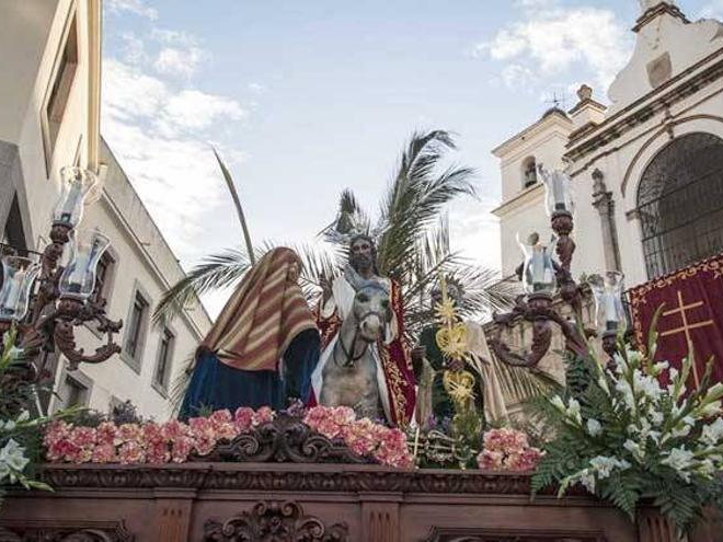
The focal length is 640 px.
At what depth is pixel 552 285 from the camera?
155 inches

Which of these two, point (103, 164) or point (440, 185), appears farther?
point (103, 164)

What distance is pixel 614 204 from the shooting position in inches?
586

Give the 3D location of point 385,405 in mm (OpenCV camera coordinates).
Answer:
(189, 1071, 5078)

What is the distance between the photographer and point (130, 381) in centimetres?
1511

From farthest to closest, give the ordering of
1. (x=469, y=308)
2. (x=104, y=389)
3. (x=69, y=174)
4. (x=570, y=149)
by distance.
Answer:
1. (x=570, y=149)
2. (x=104, y=389)
3. (x=469, y=308)
4. (x=69, y=174)

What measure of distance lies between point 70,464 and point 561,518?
2.45 metres

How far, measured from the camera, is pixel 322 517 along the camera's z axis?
10.3 feet

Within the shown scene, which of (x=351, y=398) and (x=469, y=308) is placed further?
(x=469, y=308)

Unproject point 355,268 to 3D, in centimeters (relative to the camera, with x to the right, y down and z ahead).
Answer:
(-5, -2, 571)

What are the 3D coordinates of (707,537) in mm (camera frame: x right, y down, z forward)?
(1754, 1351, 3179)

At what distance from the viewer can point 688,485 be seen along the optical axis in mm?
2960

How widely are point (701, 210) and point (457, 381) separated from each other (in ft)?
30.9

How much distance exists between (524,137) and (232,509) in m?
18.0

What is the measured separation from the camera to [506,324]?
13.0 ft

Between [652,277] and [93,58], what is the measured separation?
12.0 metres

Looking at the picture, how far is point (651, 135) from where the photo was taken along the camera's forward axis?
1453cm

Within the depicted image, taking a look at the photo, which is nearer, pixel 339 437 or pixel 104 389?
pixel 339 437

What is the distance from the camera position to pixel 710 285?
11481 mm

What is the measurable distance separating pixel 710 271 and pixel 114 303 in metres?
12.0

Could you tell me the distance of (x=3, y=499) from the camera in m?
3.17

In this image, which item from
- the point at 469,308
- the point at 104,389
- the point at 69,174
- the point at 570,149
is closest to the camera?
the point at 69,174

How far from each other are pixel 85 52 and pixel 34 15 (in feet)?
8.51
